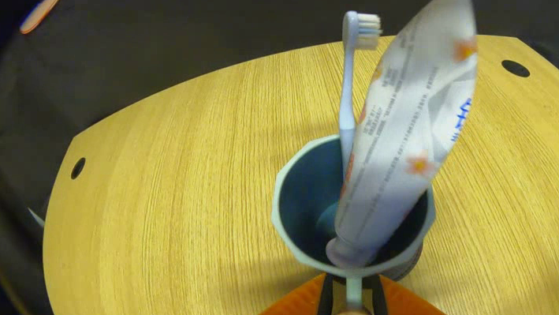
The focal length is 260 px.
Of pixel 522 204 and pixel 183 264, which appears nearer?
pixel 522 204

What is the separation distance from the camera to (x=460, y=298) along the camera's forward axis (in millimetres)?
161

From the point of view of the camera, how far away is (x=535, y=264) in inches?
5.50

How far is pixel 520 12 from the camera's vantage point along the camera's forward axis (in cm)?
23.2

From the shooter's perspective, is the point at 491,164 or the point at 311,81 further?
the point at 311,81

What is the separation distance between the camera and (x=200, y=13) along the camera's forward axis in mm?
314

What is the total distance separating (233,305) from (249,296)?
0.03m

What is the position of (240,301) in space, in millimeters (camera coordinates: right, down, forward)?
(-55, 176, 237)

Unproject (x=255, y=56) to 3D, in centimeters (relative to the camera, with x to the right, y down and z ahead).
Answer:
(-5.3, -19.9, 41.4)

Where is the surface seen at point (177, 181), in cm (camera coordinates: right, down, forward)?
(-16.4, 3.8, 37.8)

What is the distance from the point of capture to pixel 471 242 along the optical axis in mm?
190

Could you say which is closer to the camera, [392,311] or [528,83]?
[392,311]

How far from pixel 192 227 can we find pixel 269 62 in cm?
35.1

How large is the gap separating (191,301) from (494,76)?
62.1 cm

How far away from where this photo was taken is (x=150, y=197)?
37.8 cm

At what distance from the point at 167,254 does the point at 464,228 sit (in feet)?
1.23

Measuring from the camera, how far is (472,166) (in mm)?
240

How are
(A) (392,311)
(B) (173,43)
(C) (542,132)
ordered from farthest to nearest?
(B) (173,43) > (C) (542,132) > (A) (392,311)

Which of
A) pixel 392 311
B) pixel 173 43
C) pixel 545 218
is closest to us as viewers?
pixel 392 311

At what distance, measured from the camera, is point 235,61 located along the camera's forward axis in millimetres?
420

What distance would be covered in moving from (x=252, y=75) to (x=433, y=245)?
1.391 feet

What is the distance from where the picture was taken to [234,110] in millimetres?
420

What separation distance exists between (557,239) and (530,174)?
0.357 ft
